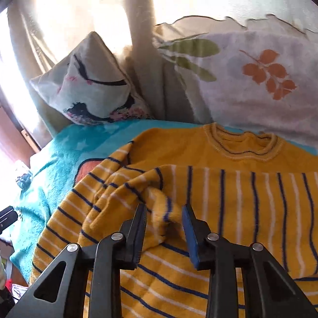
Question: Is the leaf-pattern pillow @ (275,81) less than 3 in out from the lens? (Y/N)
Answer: N.

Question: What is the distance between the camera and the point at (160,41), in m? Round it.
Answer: 0.20 m.

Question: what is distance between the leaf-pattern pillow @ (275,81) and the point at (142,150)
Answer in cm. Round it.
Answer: 25 cm.

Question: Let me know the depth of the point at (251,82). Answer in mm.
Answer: 174 mm.

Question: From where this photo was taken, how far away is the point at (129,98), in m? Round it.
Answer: 0.34 m.

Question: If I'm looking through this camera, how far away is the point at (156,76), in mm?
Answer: 309 mm.

